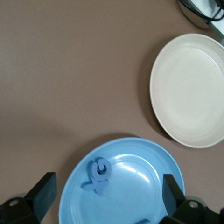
1. Say which is more distant from the camera: pixel (1, 17) or pixel (104, 16).
Farther: pixel (104, 16)
2. Could you figure out which of pixel (186, 164) and pixel (57, 50) is farther away?
Pixel (186, 164) lies farther out.
3. Is the blue letter near (98, 175) less than 540 mm from the camera? True or false?
True.
4. Is the gap between the camera and the blue plate near (124, 201) smaller than 600 mm? True or false?
True.
5. How far is pixel (128, 93) from where the picture was taken in mm? No need to be exact.
Depth: 297 mm.
